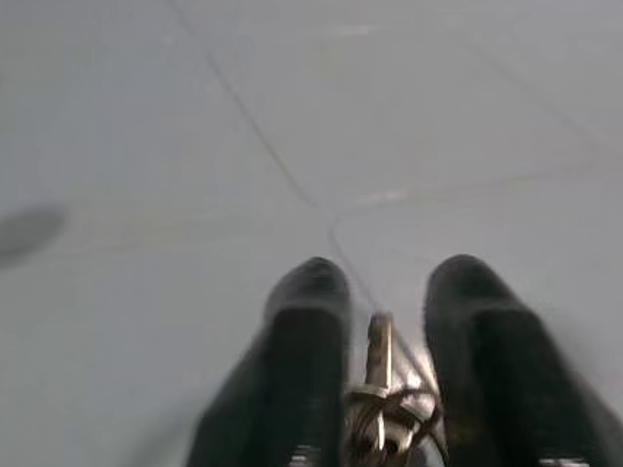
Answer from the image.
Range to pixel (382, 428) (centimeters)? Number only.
11.2
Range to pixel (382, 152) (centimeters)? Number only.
18.7
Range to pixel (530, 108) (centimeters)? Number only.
21.1
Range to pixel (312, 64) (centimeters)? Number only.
22.6
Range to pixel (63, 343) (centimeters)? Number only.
13.0
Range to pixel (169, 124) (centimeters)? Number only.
19.3
